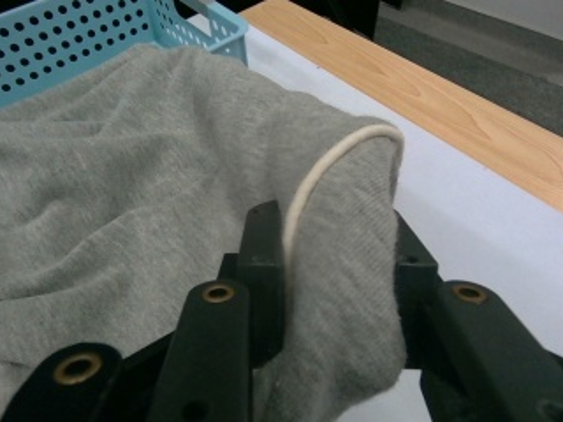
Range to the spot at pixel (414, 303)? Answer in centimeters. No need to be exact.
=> 8 cm.
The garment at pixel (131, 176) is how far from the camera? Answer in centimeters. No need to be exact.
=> 17 cm.
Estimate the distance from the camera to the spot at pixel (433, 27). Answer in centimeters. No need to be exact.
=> 158 cm.
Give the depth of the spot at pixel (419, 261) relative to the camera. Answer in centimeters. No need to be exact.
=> 8 cm.
